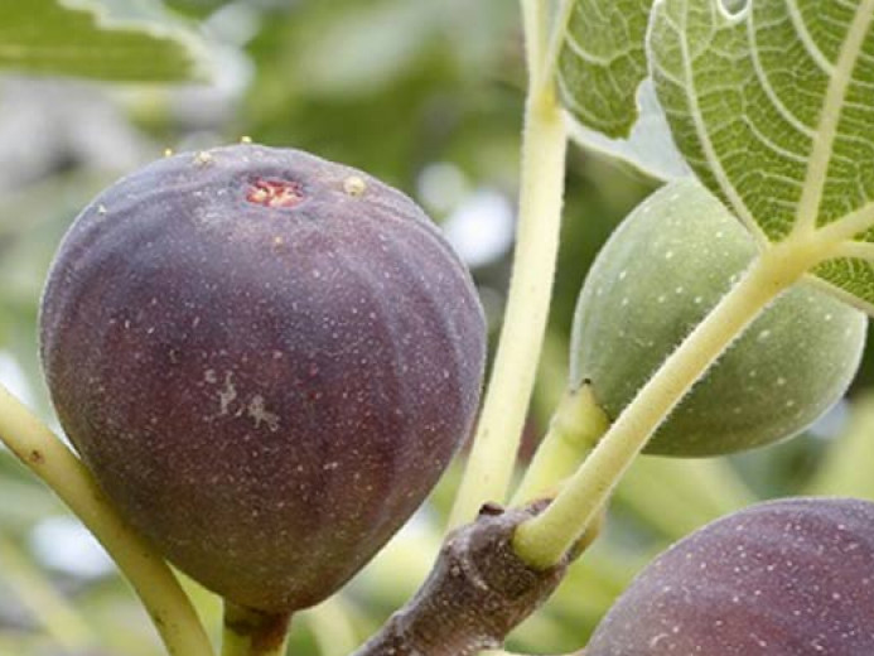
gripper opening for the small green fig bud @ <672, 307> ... 0.032 m.
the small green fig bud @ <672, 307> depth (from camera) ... 0.432 m.
